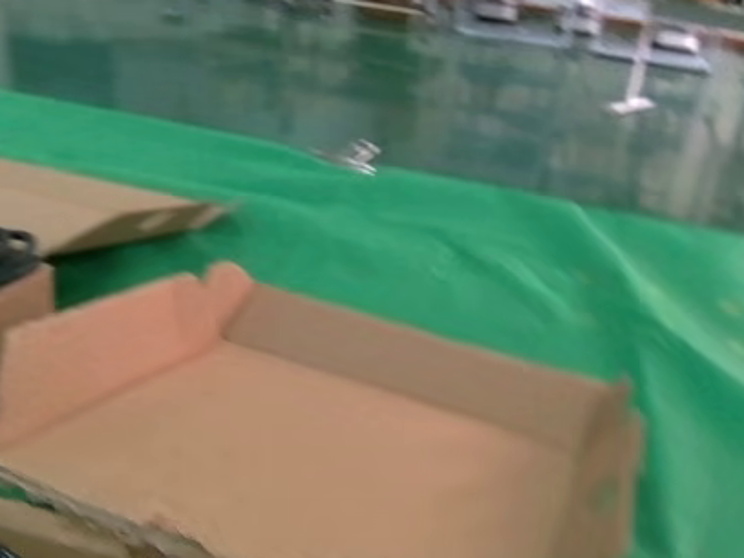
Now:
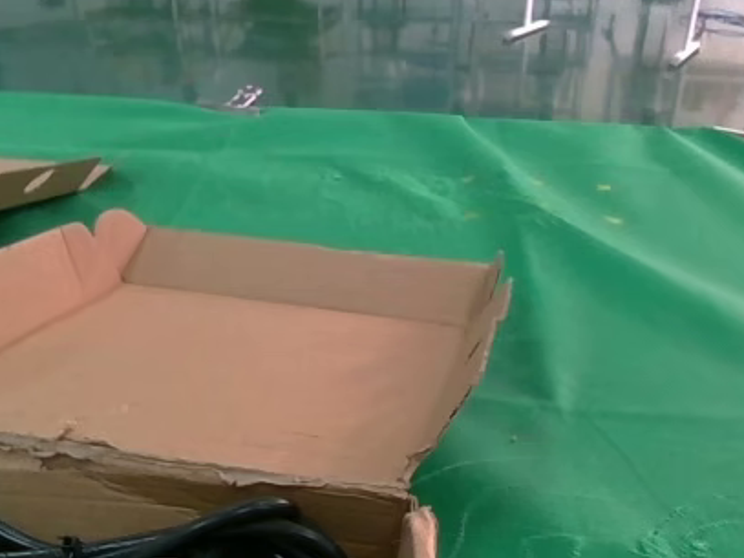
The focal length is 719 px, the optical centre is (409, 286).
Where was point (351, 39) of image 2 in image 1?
[451, 92]
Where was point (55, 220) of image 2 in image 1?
[164, 260]
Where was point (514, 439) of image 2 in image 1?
out of view
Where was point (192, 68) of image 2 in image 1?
[293, 98]
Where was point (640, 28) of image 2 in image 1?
[743, 119]
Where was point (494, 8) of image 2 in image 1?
[597, 80]
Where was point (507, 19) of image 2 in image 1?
[608, 92]
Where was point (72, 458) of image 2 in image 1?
[160, 552]
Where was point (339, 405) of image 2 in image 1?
[443, 532]
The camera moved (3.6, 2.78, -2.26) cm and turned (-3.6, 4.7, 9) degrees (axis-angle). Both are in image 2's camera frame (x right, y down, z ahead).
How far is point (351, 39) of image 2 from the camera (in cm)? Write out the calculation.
In image 1: (451, 92)
Lens distortion: small
With the camera's turn undone = (451, 92) rotated by (3.6, -4.7, -9) degrees = (357, 43)
Shift in x = 357 - 351 = 6 px, too small to triangulate
Depth by eye ≈ 338.9 cm
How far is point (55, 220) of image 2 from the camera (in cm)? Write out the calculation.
In image 1: (164, 260)
Lens distortion: small
With the camera's turn undone = (164, 260) rotated by (3.6, -4.7, -9) degrees = (91, 258)
Shift in y = 258 - 220 = 38 px
Pixels from centre = 258 - 286 = -28 px
Depth = (focal length * move down - pixels from centre * move ahead) / shift = (719 * 2.78 - (-28) * (-2.26)) / 38 = (1998.82 - 63.28) / 38 = 1935.54 / 38 = 50.9 cm
